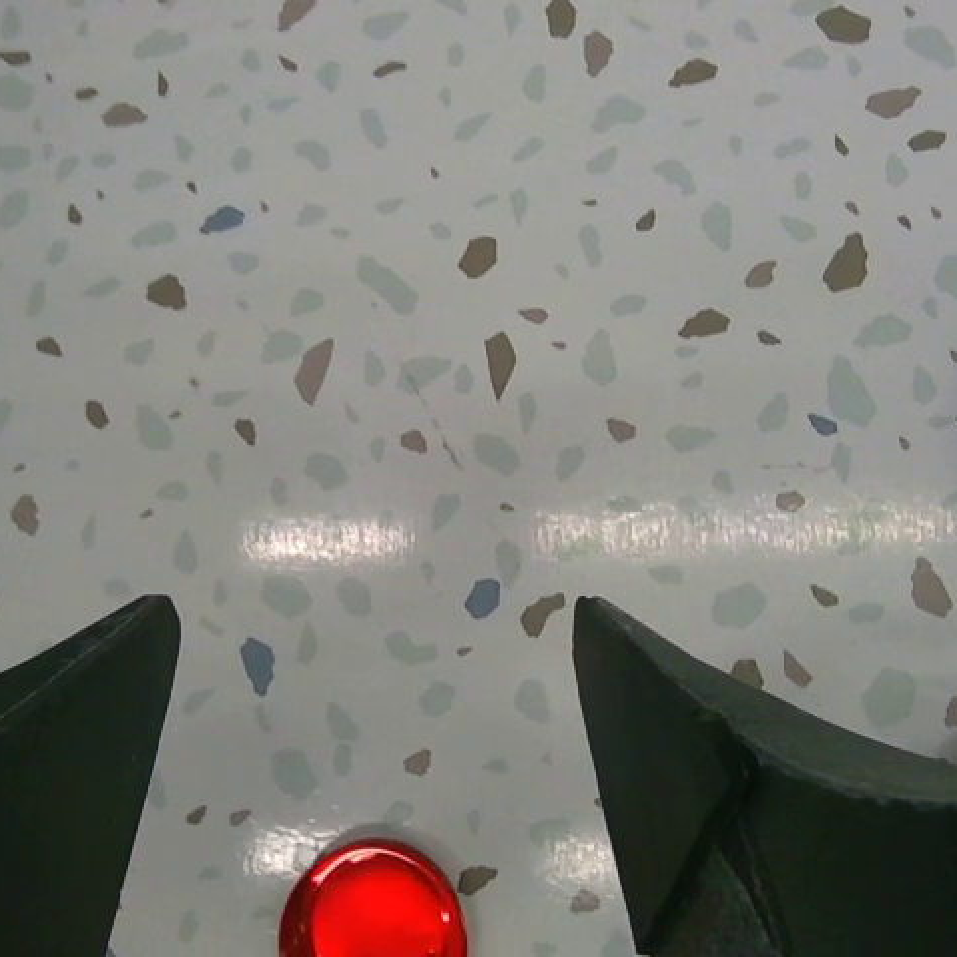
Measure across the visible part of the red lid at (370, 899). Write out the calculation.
Real size ≈ 5.7 cm
Opposite edges: (290, 899), (455, 899)
Size in the image = 455 - 290 = 165 px
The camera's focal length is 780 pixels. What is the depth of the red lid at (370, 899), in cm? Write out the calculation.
Depth = focal length * real size / size in the image = 780 * 5.7 / 165 = 26.9 cm
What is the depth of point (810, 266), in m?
0.295
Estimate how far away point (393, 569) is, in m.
0.296
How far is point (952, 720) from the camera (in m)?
0.264
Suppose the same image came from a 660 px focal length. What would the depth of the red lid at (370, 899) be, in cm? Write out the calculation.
Depth = focal length * real size / size in the image = 660 * 5.7 / 165 = 22.8 cm
